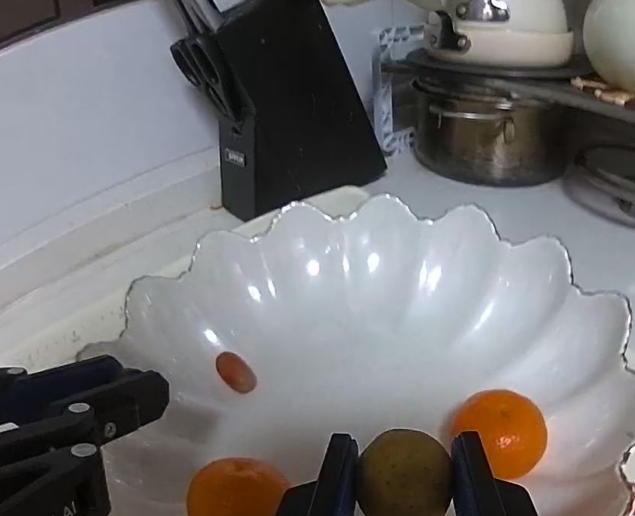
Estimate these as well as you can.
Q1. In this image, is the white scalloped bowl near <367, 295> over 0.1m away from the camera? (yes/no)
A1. Yes.

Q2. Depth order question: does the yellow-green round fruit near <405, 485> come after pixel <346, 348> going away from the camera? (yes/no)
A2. No.

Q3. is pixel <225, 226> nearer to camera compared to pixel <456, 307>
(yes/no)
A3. No.

